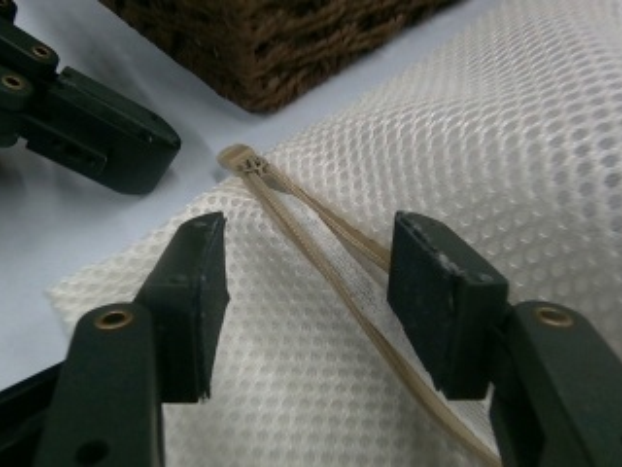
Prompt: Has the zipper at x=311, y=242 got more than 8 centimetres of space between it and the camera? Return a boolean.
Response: true

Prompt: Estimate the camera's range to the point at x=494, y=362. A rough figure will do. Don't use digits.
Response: seven centimetres

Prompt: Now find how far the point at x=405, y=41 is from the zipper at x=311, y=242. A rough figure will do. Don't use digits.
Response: twelve centimetres

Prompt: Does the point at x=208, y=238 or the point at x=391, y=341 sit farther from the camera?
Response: the point at x=391, y=341

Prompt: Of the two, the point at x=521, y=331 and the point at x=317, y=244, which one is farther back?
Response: the point at x=317, y=244

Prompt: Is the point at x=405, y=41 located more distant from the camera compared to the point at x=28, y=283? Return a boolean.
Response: true

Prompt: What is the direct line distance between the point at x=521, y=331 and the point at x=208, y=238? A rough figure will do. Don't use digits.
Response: five centimetres

